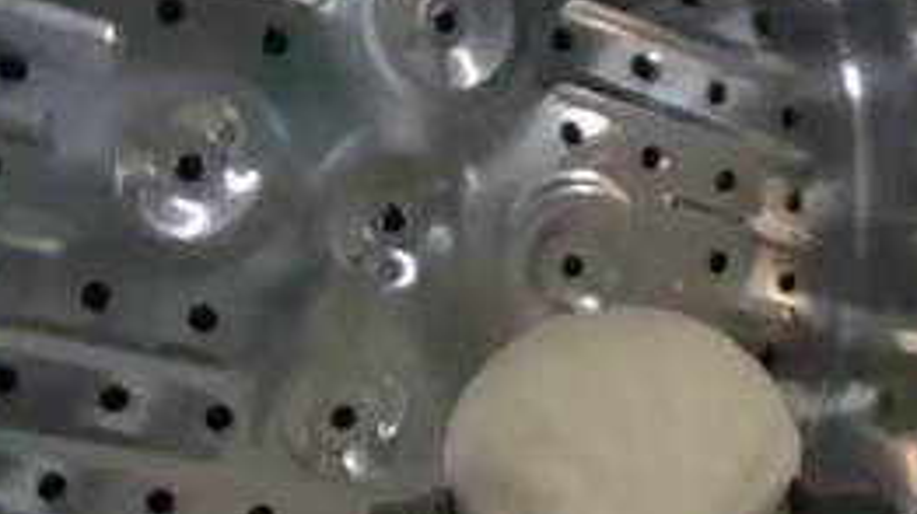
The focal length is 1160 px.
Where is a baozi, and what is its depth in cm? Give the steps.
Pixel: (614, 463)
Endpoints: (446, 469), (799, 462)
Apparent size = sqrt((799 - 446)**2 + (469 - 462)**2) = 353 px
Real size ~ 7.0 cm
Depth = focal length * real size / apparent size = 1160 * 7.0 / 353 = 23.0 cm
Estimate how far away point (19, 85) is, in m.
0.26
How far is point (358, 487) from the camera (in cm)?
29.5
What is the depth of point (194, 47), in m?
0.27
